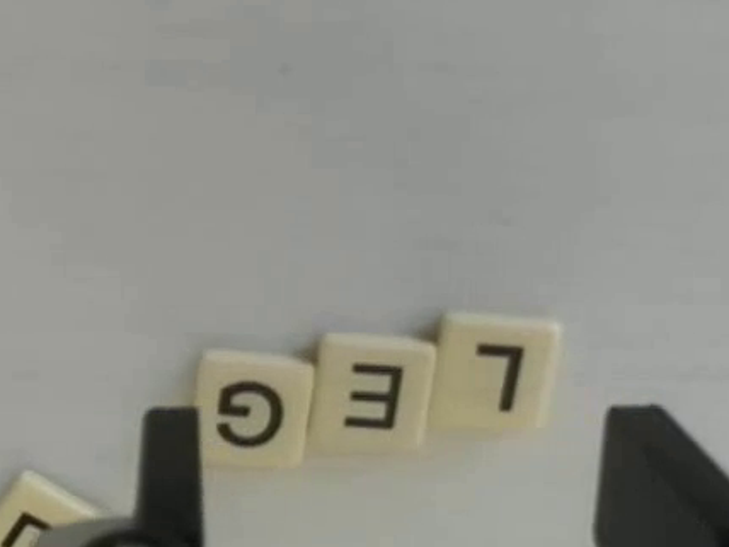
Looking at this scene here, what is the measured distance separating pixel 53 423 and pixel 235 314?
0.035 m

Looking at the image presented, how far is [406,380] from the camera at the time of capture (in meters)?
0.203

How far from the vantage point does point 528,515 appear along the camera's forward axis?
0.217 meters

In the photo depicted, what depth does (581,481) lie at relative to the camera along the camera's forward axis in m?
0.216

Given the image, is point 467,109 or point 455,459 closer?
point 467,109

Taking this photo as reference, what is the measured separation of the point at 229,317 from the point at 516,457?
55mm

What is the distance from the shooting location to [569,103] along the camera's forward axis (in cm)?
19.2

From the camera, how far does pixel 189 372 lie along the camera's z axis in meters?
0.199

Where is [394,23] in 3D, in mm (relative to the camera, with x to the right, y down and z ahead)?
(4, -36, 184)

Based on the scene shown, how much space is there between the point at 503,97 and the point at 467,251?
0.95 inches

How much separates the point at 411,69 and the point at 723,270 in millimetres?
60

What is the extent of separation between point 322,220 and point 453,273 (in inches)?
0.89

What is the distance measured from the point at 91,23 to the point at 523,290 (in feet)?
0.258

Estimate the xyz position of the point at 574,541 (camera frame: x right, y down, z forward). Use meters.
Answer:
(0.035, 0.046, 0.220)

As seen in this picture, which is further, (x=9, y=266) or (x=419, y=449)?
(x=419, y=449)

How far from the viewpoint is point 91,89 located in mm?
180

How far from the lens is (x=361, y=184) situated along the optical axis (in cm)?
19.2

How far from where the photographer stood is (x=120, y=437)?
0.657 ft

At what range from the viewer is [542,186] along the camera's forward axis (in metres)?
0.196

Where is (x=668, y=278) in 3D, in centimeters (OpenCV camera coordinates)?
(4.7, 0.1, 20.5)

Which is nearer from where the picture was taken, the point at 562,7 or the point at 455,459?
the point at 562,7
